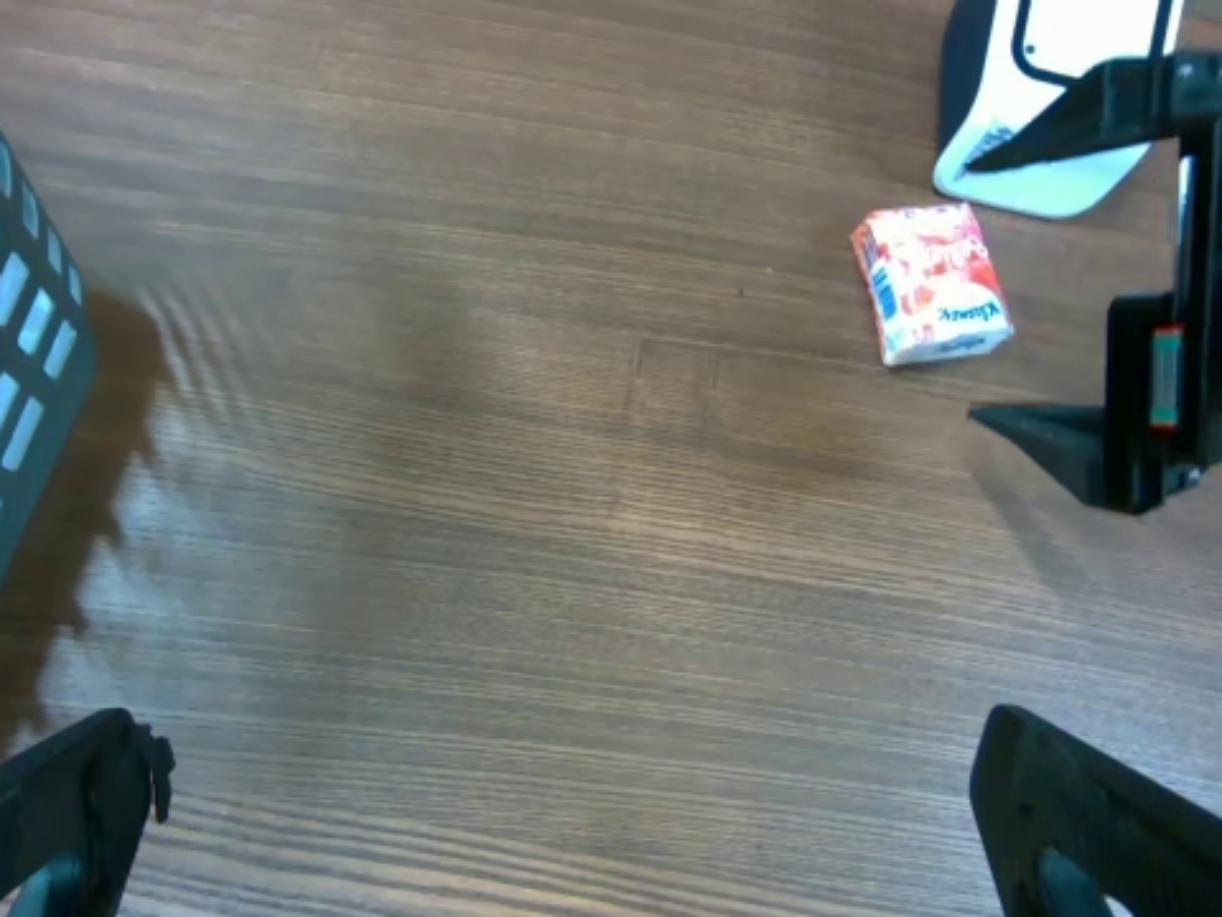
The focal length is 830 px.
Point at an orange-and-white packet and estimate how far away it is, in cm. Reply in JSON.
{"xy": [922, 250], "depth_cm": 38.1}
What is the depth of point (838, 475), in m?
0.377
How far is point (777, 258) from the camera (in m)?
0.408
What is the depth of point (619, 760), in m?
0.328
